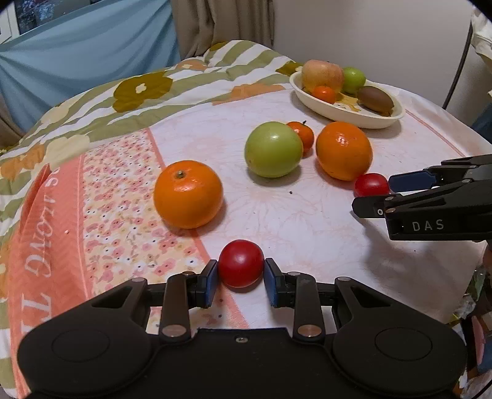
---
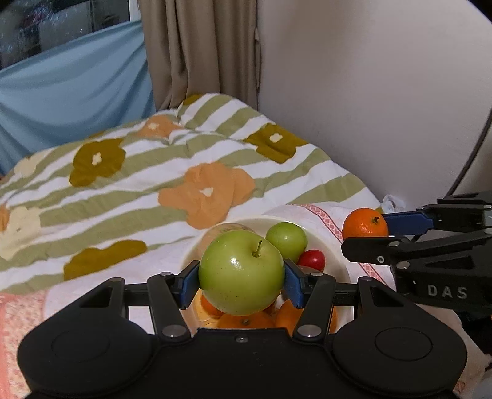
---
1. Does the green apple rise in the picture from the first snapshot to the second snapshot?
no
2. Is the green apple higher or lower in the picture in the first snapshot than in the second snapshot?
higher
